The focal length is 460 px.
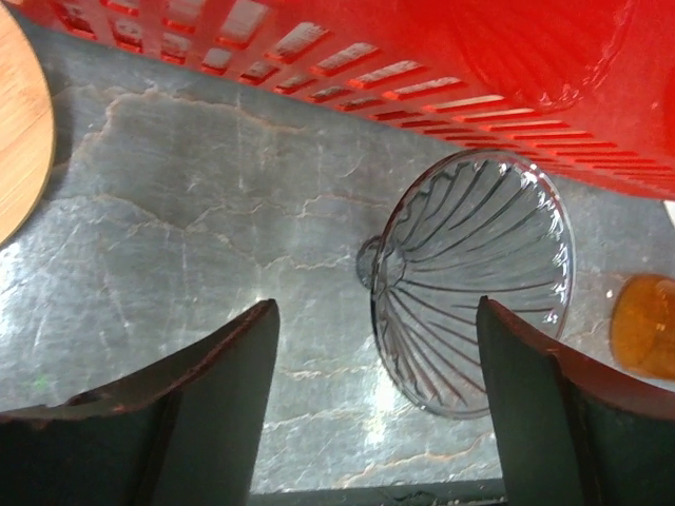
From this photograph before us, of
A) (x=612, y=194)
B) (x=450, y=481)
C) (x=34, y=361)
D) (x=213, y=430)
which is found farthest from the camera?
(x=612, y=194)

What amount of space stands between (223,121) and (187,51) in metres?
0.042

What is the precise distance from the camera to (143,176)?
198mm

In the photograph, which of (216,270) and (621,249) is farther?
(621,249)

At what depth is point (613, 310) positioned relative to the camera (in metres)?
0.354

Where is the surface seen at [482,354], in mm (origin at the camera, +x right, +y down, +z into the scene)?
(44, 31, 133)

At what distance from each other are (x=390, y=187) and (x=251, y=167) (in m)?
0.077

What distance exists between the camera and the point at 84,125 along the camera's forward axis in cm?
18.7

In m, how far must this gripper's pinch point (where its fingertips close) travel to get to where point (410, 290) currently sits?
0.116

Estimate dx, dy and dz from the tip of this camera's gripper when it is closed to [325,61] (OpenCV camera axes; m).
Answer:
(-0.017, -0.082, 0.002)

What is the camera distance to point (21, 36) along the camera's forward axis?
155 mm

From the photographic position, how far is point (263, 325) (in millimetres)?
128

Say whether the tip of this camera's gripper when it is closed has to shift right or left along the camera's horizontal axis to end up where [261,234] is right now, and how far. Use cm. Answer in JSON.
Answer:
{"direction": "left", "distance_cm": 4.9}

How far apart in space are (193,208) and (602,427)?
18.3 cm

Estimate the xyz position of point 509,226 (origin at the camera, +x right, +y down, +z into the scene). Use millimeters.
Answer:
(84, -13, 214)

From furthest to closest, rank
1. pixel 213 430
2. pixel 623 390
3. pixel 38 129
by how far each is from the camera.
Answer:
pixel 38 129 > pixel 213 430 > pixel 623 390

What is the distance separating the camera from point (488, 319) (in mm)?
127

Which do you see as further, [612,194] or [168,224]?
[612,194]

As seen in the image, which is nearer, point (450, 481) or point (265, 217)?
point (265, 217)

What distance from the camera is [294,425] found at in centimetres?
24.1

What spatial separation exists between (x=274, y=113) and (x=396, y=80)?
3.16 inches

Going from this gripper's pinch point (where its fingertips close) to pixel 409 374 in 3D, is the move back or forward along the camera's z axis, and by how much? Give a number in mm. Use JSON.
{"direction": "forward", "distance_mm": 25}

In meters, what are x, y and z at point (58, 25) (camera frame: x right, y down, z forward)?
(-0.098, -0.081, 0.170)

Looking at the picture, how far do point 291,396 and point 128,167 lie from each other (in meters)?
0.133

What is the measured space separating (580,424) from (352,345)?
7.32 inches

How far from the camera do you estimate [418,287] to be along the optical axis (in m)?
0.263

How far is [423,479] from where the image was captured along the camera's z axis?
0.284m
